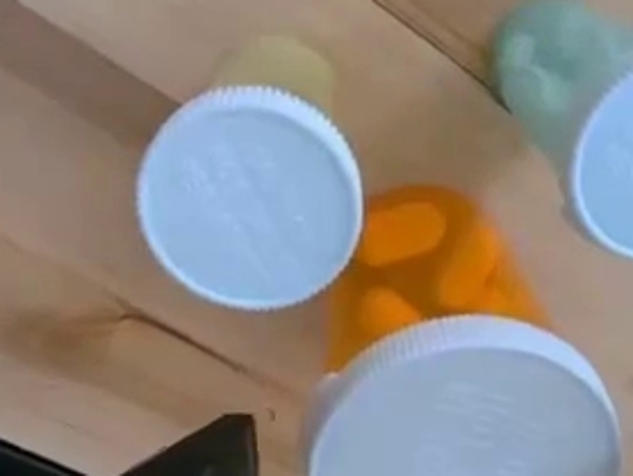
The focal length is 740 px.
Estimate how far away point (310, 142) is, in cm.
8.3
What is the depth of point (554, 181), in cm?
15.5
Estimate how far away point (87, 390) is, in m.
0.170
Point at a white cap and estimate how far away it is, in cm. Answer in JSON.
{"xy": [463, 420], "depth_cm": 10.0}
